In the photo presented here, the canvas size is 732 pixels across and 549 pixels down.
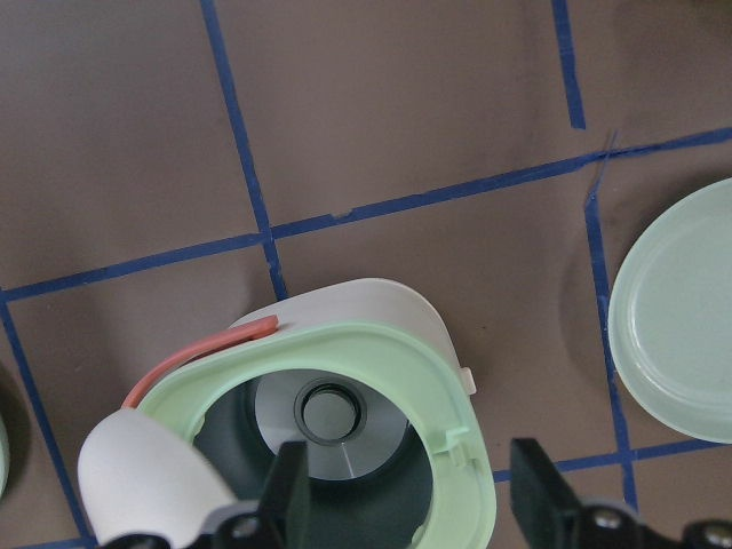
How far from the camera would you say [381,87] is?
15.13 inches

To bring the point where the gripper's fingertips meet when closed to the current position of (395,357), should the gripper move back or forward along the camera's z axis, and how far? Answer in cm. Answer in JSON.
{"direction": "forward", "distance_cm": 8.9}

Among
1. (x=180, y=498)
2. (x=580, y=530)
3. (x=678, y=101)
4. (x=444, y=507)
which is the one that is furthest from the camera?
(x=678, y=101)

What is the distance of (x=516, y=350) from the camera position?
0.417m

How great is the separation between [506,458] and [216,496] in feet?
0.942

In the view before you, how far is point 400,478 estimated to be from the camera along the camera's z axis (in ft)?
1.197

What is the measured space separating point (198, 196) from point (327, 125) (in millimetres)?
115

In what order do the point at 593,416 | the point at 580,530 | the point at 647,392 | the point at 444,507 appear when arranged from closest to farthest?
the point at 580,530
the point at 444,507
the point at 647,392
the point at 593,416

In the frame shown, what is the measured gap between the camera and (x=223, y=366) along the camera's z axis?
0.880 ft

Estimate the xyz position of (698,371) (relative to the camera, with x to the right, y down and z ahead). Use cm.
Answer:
(24.7, 7.6, 39.9)

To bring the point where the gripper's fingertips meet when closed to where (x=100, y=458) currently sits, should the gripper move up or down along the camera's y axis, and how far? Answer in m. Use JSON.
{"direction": "down", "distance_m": 0.025}

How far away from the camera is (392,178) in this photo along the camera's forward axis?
39.8 cm

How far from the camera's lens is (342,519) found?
36.0 centimetres

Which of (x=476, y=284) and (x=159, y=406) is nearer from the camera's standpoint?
(x=159, y=406)

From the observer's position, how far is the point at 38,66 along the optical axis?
1.310 ft

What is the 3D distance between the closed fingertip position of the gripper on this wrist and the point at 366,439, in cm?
23.2

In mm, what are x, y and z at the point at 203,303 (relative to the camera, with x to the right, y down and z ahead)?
(-138, 27, 431)

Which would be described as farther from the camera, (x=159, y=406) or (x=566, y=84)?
(x=566, y=84)

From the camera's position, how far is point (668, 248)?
0.379 m

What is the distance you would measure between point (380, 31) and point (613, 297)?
0.253 metres

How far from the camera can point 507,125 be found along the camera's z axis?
38.3cm

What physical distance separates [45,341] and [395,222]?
31.6 centimetres

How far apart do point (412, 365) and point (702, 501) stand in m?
0.343

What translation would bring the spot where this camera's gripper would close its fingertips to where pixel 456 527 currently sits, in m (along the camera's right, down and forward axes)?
(0.029, 0.063, 0.092)

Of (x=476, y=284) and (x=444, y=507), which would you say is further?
(x=476, y=284)

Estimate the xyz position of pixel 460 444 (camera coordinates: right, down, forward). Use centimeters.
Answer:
(4.1, 8.1, 24.8)

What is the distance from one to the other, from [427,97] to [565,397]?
0.842 ft
